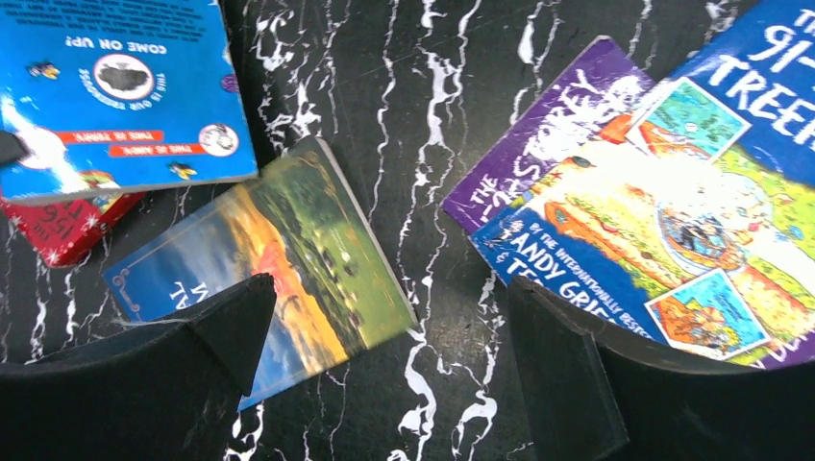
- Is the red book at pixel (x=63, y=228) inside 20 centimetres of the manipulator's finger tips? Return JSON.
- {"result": false}
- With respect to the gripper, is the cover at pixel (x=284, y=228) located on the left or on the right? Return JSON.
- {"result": "left"}
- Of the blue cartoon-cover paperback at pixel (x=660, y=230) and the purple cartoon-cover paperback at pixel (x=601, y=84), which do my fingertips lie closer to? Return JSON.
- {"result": "blue cartoon-cover paperback"}
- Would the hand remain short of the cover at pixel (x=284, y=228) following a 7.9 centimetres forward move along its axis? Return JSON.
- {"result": true}
